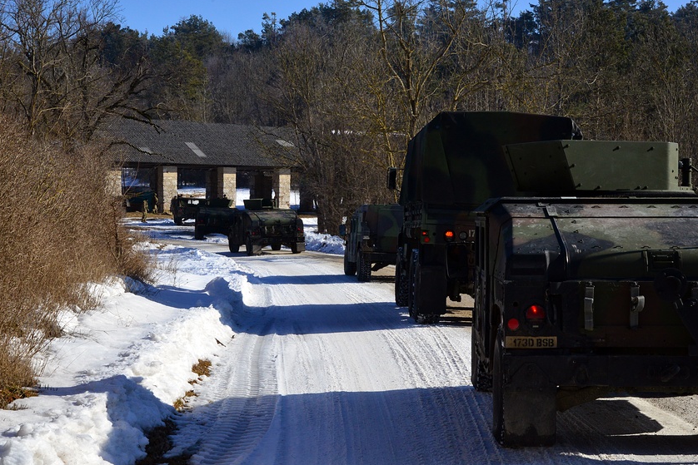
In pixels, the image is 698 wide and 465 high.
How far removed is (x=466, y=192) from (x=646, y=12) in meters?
61.7

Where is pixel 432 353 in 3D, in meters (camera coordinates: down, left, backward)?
(1.53, -1.06, -10.55)

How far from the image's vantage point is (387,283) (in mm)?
20550

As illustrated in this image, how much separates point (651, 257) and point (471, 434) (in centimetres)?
203

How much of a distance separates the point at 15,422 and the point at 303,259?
73.3 ft

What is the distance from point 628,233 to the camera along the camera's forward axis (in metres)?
6.09

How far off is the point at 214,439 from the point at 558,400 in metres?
2.75

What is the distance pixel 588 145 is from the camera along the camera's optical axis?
27.4 ft

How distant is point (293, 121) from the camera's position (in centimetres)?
3961

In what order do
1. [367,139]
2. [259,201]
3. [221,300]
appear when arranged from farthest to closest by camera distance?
1. [259,201]
2. [367,139]
3. [221,300]

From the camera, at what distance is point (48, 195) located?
12.8m

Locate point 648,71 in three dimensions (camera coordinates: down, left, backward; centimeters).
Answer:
(-716, -1326, -3708)

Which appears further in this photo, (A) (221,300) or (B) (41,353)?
(A) (221,300)

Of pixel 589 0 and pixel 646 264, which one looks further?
pixel 589 0

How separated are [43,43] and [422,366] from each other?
67.3 feet

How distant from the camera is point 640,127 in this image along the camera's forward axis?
30881mm

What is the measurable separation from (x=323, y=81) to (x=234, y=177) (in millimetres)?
22739

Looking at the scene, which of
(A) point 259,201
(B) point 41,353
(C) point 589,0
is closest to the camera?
(B) point 41,353

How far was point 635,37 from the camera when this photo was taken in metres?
52.5

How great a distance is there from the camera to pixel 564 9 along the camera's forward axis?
126ft

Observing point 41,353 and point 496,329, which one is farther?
point 41,353

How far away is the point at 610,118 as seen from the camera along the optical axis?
30264 millimetres

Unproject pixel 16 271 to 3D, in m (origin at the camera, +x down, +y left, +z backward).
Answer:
(0.44, 3.72, -9.37)
